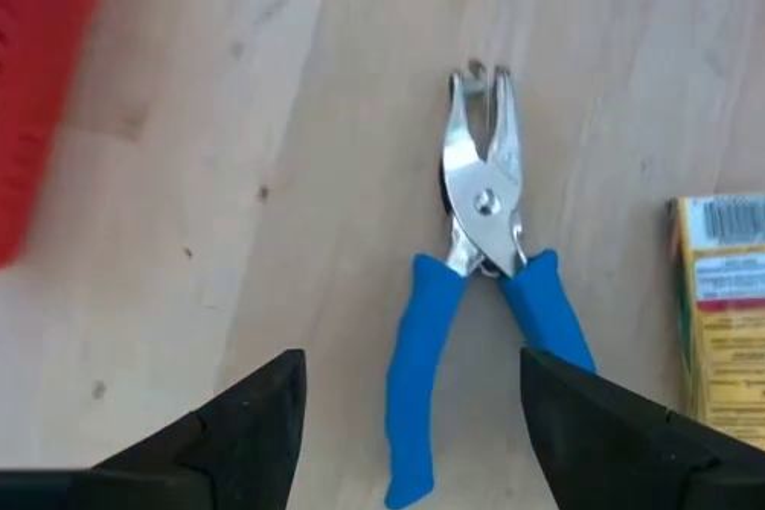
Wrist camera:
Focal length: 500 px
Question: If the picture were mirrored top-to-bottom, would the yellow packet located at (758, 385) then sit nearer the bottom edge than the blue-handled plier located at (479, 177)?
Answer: No

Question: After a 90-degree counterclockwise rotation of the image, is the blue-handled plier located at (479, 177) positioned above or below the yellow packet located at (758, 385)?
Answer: Below

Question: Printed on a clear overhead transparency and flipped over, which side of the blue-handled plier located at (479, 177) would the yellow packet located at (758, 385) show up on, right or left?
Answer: Left

